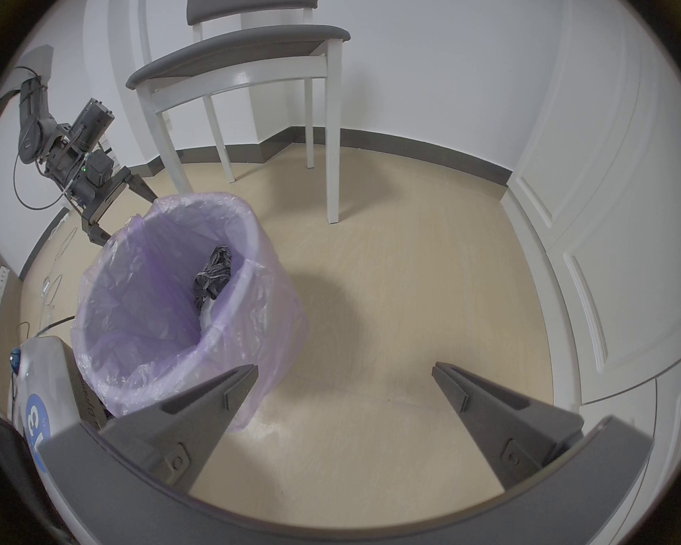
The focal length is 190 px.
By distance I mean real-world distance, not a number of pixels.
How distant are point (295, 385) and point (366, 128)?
1024mm

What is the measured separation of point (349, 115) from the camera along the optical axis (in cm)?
74.8

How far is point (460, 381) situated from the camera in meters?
0.07

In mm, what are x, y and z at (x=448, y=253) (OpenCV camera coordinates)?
(285, -50, 464)

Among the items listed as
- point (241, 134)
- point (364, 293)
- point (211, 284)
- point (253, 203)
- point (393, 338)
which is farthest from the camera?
point (241, 134)

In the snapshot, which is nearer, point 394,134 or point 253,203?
point 253,203

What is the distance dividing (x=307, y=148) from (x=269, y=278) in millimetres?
713

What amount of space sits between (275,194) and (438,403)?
707 millimetres

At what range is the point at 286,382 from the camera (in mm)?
292

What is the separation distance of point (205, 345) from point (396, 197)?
0.65 m

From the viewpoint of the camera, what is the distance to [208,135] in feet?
2.27

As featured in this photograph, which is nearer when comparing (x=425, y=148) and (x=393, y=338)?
(x=393, y=338)

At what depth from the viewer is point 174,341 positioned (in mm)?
212

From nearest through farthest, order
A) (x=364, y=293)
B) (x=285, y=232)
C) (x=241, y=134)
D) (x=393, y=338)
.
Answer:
(x=393, y=338)
(x=364, y=293)
(x=285, y=232)
(x=241, y=134)

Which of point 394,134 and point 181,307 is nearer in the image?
point 181,307

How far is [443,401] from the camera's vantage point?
0.27 metres

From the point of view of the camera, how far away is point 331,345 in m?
0.33

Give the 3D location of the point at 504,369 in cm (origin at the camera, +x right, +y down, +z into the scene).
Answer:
(33.5, 19.9, 28.9)

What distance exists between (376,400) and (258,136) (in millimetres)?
970

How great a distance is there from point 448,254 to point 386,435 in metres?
0.43

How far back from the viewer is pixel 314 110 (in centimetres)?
76.2

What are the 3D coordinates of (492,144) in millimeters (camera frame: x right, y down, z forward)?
(705, -592, 632)

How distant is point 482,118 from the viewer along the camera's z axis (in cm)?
56.3
